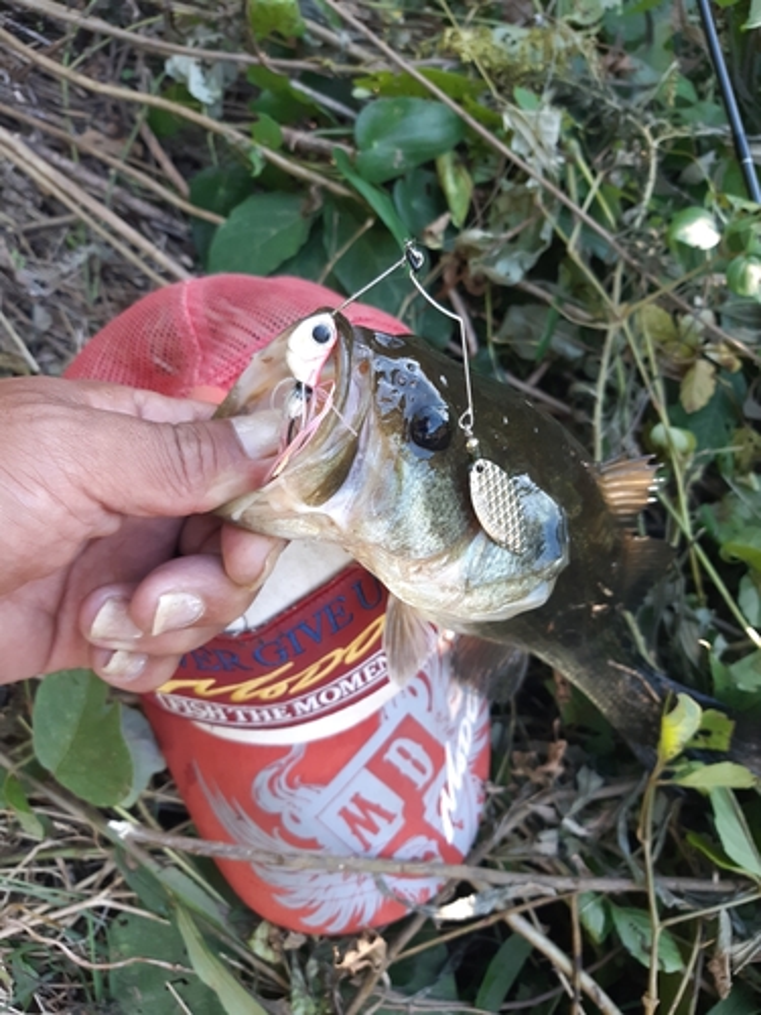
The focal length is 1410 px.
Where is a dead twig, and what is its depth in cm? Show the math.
Pixel: (421, 865)
Edges: (116, 835), (737, 890)
Size in pixels = sqrt((737 - 116)^2 + (890 - 835)^2) = 623 px
True size: about 33.0 cm
Distance = focal length * true size / size in pixels = 1410 * 33.0 / 623 = 74.7 cm
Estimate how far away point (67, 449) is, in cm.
54.0
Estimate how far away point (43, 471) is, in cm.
54.1
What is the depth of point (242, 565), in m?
0.585
